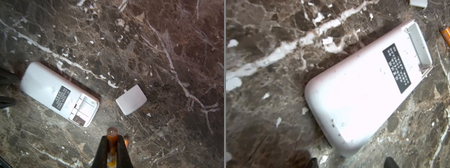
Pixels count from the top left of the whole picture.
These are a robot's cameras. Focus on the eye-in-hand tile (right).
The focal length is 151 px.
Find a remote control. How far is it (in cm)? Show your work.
Location: (369, 89)
Edge pixels: (354, 52), (392, 114)
Size in the image = sqrt((392 - 354)**2 + (114 - 52)**2) = 73 px
Physical size ~ 5.2 cm
Distance from the camera = focal length * physical size / size in the image = 151 * 5.2 / 73 = 10.8 cm
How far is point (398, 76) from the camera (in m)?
0.125
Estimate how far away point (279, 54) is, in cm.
9.5
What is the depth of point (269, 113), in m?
0.088
